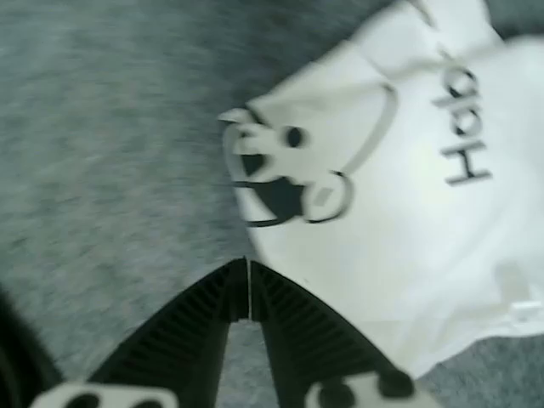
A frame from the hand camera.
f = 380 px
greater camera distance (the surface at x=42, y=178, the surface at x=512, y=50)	The surface at x=42, y=178.
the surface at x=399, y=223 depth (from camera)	18.9 centimetres.
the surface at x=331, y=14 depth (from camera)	18.6 centimetres.
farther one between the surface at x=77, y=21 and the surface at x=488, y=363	The surface at x=488, y=363.
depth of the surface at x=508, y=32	18.5 centimetres.
